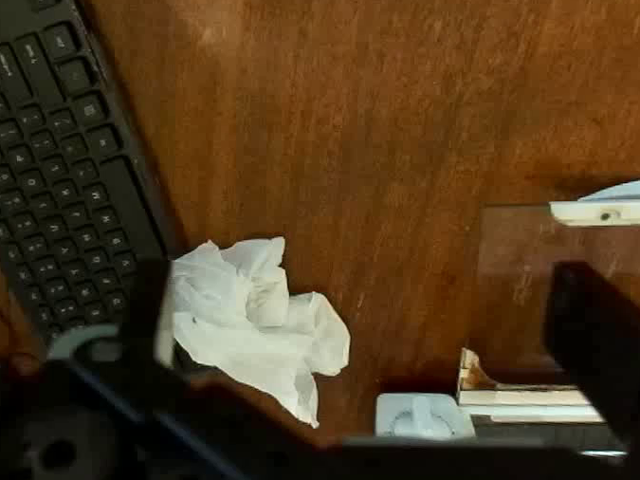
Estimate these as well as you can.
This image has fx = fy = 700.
For this image, determine the depth of the spot at <341, 17>. Measure in inches. Say it as you would aloud.
Seventeen inches.

depth from camera for the spot at <612, 249>
Measure in inches. Say it as you would aloud.
Twenty-one inches.

Okay, the spot at <619, 392> versus the spot at <558, 20>: which one's closer to the camera?
The spot at <619, 392>.

If you measured from the camera, would the spot at <293, 97> or the spot at <530, 403> be closer?
The spot at <293, 97>.

What depth would a depth sensor at the camera report for the spot at <421, 456>? Measure in inches. Say it as you would aloud.
Four inches.

Estimate the real-world distance between the spot at <619, 392> and the spot at <530, 403>. Measure in inches. Say it as you would aloud.
Seventeen inches.

Work out how far the spot at <293, 97> is from the spot at <421, 456>. Measure in inches. Say it as you would aloud.
Fifteen inches.

